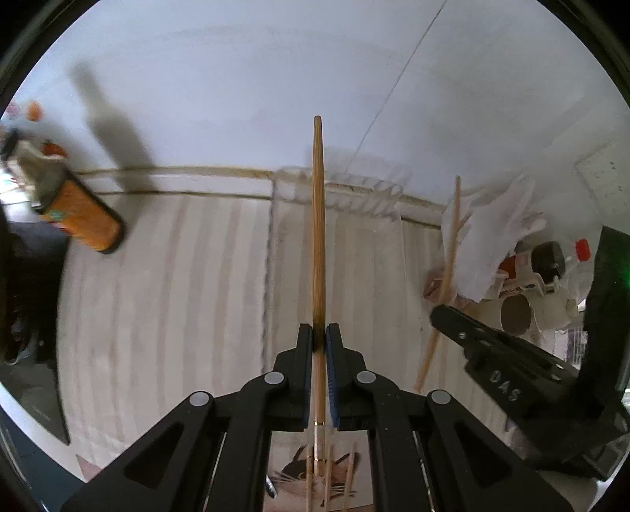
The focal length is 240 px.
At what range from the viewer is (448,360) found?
1.062ft

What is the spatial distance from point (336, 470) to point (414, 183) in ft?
1.349

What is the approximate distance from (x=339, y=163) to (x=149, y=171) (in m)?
0.255

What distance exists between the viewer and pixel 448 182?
268 millimetres

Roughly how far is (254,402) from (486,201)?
12.43 inches

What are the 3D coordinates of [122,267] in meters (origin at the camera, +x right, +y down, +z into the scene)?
(-0.270, -0.004, 0.261)

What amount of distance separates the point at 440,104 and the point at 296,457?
1.410ft

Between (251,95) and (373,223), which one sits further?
(373,223)

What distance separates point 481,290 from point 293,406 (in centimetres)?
28.4

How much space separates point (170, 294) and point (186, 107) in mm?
222

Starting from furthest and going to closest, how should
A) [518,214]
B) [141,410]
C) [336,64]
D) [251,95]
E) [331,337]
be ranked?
[141,410]
[518,214]
[251,95]
[336,64]
[331,337]

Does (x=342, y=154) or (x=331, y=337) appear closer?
(x=331, y=337)

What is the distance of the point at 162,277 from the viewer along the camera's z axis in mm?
273

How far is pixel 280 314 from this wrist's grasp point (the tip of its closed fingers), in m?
0.170

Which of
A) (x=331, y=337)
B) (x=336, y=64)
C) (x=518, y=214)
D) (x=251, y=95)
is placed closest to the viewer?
(x=331, y=337)

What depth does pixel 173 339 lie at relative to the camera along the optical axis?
25.9 cm

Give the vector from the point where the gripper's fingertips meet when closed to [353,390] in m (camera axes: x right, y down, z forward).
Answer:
(0.014, 0.006, -0.056)

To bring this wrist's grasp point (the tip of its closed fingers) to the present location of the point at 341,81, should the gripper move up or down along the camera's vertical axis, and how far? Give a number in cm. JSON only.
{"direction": "up", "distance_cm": 18.8}

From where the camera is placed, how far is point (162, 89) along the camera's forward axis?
0.462 ft

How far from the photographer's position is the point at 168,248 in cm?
28.2

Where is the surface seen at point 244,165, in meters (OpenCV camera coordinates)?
(-0.086, -0.128, 0.269)

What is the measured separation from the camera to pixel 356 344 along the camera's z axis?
303 mm

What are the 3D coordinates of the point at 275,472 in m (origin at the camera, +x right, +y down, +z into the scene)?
(-0.053, 0.274, 0.241)

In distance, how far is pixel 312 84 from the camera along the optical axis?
0.514 ft

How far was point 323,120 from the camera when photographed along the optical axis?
198mm

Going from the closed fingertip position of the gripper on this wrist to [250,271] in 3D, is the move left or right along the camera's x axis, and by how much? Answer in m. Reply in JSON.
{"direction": "left", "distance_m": 0.081}

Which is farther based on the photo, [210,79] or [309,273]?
[309,273]
